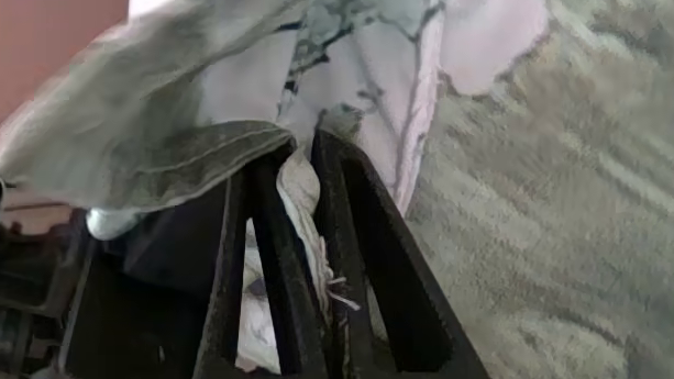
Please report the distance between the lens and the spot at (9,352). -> 11.1 in from the camera.
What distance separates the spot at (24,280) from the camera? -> The depth is 10.3 in.
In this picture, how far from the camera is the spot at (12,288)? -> Around 10.2 in.
